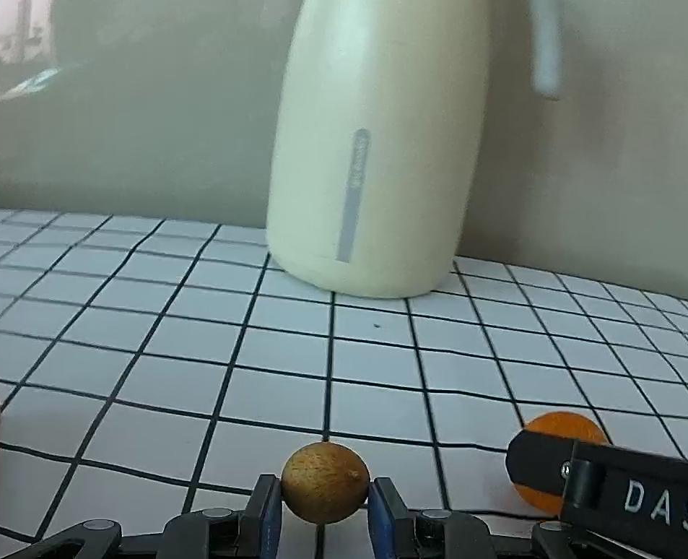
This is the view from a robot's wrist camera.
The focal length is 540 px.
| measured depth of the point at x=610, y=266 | 47.1cm |
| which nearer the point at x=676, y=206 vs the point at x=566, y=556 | The point at x=566, y=556 |
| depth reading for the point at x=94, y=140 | 43.3cm |
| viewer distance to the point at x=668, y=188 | 44.1cm |
